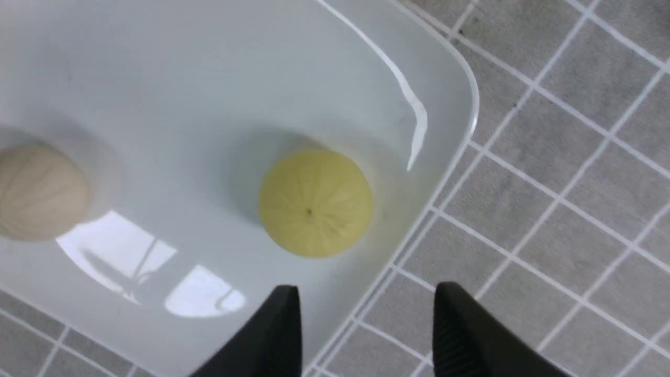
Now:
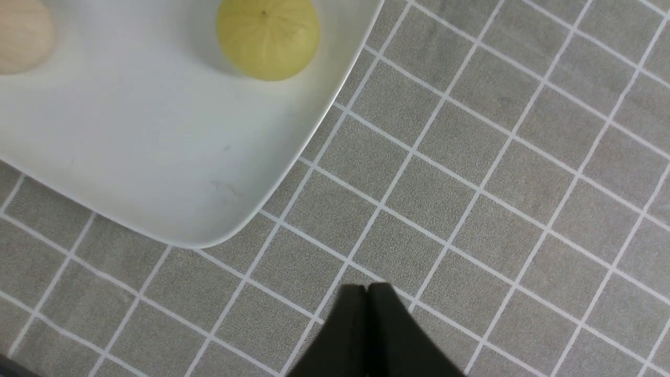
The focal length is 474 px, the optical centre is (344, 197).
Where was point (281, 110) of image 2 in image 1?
[326, 268]
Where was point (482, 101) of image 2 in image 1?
[554, 264]
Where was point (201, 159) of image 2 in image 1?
[243, 313]
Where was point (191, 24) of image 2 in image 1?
[229, 174]
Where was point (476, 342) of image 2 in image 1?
out of view
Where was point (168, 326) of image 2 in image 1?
out of view
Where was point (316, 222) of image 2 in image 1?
[359, 371]
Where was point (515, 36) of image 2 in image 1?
[607, 193]
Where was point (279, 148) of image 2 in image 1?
[323, 313]
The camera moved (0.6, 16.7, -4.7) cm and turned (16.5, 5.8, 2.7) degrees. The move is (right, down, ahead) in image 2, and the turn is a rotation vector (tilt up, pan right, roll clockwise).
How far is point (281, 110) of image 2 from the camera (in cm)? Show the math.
Same point in image 1: (326, 268)
Lens distortion: small
With the camera's turn undone = (326, 268) rotated by (-16.5, -5.8, -2.7) degrees = (281, 422)
Parallax in y = 422 - 110 = 312 px
Pixels from centre = 422 - 197 = 225 px
Depth = (focal length · move down - pixels from centre · move ahead) / parallax = (474 · 16.7 - 225 · (-4.7)) / 312 = (7915.8 - (-1057.5)) / 312 = 8973.3 / 312 = 28.8 cm
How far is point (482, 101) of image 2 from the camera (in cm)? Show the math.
Same point in image 1: (554, 264)
Lens distortion: small
With the camera's turn undone = (554, 264) rotated by (-16.5, -5.8, -2.7) degrees = (520, 398)
Parallax in y = 398 - 101 = 297 px
Pixels from centre = 398 - 197 = 201 px
Depth = (focal length · move down - pixels from centre · move ahead) / parallax = (474 · 16.7 - 201 · (-4.7)) / 297 = (7915.8 - (-944.7)) / 297 = 8860.5 / 297 = 29.8 cm
